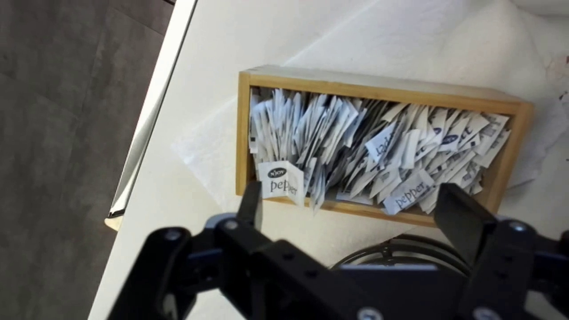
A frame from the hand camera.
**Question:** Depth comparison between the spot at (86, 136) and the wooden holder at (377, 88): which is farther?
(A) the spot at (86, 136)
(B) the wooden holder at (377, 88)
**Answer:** A

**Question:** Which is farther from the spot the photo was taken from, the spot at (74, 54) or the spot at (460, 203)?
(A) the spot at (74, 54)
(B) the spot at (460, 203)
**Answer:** A

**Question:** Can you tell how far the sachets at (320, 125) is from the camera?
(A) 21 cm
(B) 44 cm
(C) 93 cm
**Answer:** A

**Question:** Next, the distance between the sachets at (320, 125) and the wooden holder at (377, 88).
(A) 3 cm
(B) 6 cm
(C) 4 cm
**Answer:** C

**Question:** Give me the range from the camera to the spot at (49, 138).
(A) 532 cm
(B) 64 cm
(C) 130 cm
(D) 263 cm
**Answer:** C

